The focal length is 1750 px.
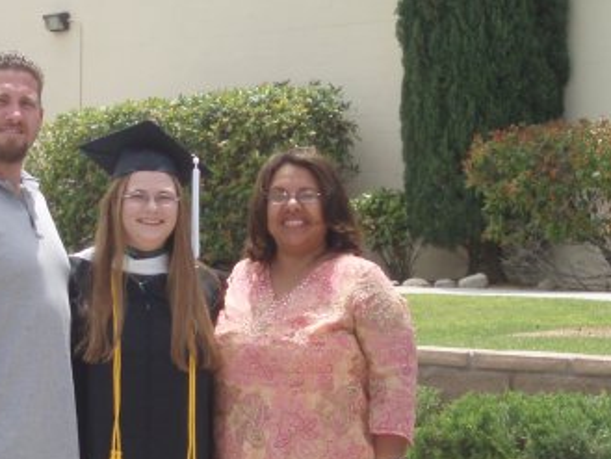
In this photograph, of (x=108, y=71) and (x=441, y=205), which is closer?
(x=441, y=205)

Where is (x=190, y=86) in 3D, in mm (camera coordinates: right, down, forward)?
(-1233, -1530, 18789)

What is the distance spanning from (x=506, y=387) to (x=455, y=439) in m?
0.98

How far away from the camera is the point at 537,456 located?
5.70 m

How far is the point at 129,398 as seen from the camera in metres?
4.38

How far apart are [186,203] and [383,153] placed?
12325 millimetres

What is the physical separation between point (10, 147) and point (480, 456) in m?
2.07

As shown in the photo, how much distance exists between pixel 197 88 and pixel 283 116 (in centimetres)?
256

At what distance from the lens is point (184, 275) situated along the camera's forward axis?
443 centimetres

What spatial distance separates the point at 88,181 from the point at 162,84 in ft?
8.09

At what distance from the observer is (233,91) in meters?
16.9

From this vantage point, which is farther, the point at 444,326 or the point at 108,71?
the point at 108,71

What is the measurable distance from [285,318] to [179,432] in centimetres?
39

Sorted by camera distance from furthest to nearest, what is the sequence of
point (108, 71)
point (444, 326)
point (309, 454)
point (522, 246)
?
point (108, 71) → point (522, 246) → point (444, 326) → point (309, 454)

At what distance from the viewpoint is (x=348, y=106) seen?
17.1 m

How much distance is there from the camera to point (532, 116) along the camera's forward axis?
15.4 m

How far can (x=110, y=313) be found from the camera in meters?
4.43

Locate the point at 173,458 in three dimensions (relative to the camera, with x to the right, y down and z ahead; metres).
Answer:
(-0.33, 0.57, 4.33)

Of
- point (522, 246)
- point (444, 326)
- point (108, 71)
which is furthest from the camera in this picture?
point (108, 71)

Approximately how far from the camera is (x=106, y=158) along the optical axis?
4.62 m

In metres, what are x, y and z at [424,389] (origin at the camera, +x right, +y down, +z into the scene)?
(0.44, 0.59, 6.54)

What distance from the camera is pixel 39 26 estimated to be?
67.4ft
